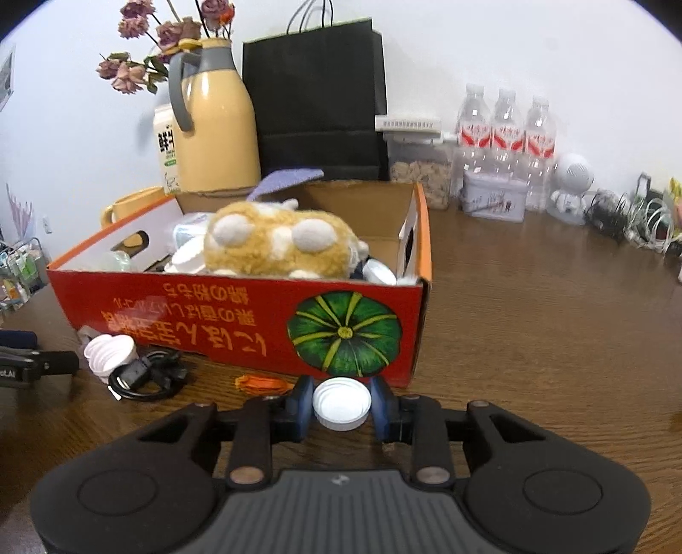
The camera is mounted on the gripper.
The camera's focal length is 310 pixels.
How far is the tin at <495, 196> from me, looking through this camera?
43.0 centimetres

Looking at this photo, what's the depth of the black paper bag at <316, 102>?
44.9 centimetres

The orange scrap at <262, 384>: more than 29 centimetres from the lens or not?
No

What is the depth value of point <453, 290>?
27.0 centimetres

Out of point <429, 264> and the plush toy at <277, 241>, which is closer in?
Point <429, 264>

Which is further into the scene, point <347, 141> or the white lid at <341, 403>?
Point <347, 141>

